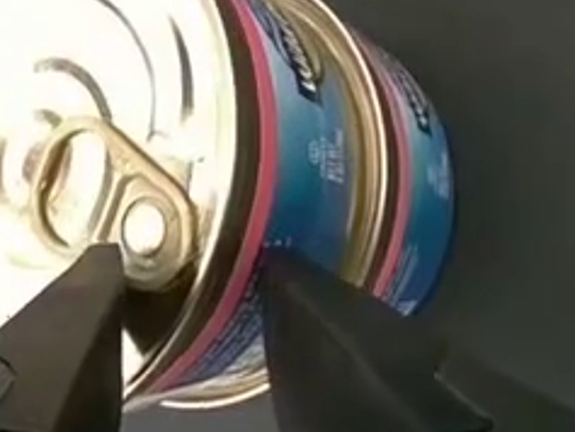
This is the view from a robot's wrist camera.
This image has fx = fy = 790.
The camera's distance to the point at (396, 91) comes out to 14.7 cm.
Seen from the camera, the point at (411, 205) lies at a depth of 14.5 cm.
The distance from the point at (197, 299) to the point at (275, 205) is 1.6 cm.
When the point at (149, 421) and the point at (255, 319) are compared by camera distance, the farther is the point at (149, 421).
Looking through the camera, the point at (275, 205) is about 10.5 cm away.
